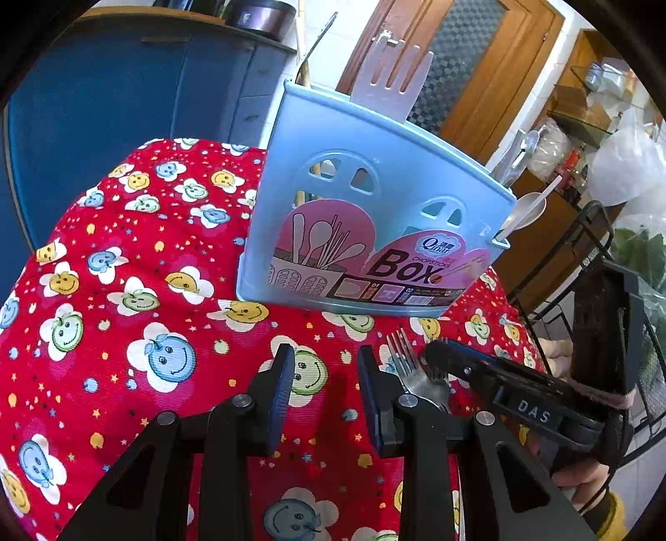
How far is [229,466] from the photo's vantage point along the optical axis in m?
0.051

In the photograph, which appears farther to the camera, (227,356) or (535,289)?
(535,289)

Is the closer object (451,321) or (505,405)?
(505,405)

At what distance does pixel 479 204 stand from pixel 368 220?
0.068m

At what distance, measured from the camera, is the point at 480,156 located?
3.497 ft

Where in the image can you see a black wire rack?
(583, 258)

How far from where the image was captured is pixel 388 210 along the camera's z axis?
12.1cm

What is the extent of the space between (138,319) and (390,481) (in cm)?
17.4

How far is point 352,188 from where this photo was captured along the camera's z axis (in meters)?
0.112

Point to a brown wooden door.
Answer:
(470,54)

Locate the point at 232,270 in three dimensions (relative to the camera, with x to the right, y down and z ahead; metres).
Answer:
(-0.074, -0.011, 0.189)

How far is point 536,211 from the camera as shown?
15.4cm

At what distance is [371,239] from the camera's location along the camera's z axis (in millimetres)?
133

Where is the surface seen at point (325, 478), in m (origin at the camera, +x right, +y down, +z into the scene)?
(-0.001, 0.103, 0.109)

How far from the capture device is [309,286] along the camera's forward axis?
6.27 inches

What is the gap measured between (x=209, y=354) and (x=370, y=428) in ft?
0.298

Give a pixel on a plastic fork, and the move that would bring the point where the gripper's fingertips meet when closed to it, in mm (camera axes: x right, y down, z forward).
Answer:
[391, 79], offset (24, -112, -59)

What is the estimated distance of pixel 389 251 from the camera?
5.54 inches

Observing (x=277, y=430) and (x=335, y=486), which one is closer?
(x=277, y=430)

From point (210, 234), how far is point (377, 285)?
0.474 feet
